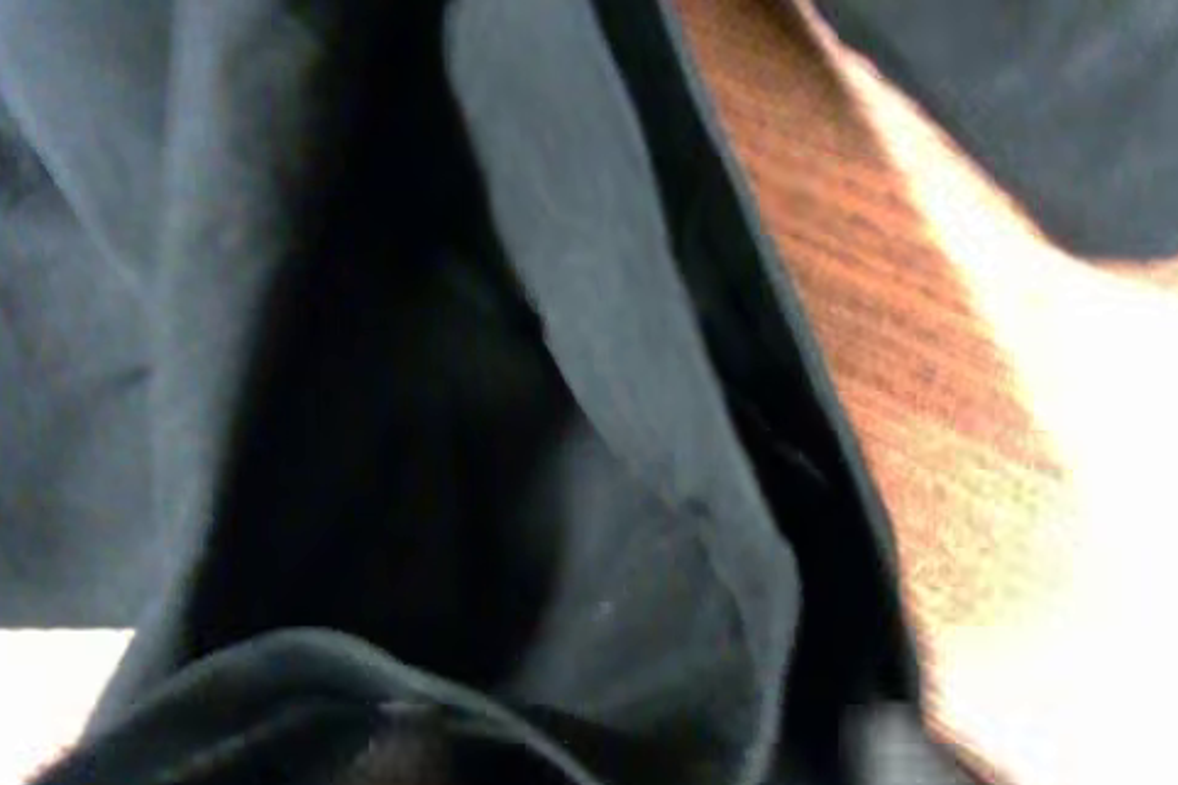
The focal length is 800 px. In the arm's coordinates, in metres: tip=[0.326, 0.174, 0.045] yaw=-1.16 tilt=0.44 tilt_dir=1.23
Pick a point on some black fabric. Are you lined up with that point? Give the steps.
Black fabric: pixel (1152, 111)
Spot straight below the gripper: (760, 604)
Gap right in the picture: about 0.055 m
Gap up in the picture: about 0.079 m
Picture right, in the arm's axes = (cos(yaw), sin(yaw)) = (cos(-1.16), sin(-1.16)) = (0.399, -0.917)
Picture up, in the arm's axes = (-sin(yaw), cos(yaw)) = (0.917, 0.399)
Move = gap right * picture right + gap up * picture up = 0.055 * (0.399, -0.917) + 0.079 * (0.917, 0.399) = (0.094, -0.019) m
New position = tip + move = (0.326, 0.174) + (0.094, -0.019) = (0.420, 0.155) m
Distance to move = sqrt(0.094^2 + (-0.019)^2) = 0.096 m
Lined up (within 0.02 m)? 0.096 >= 0.02, so no
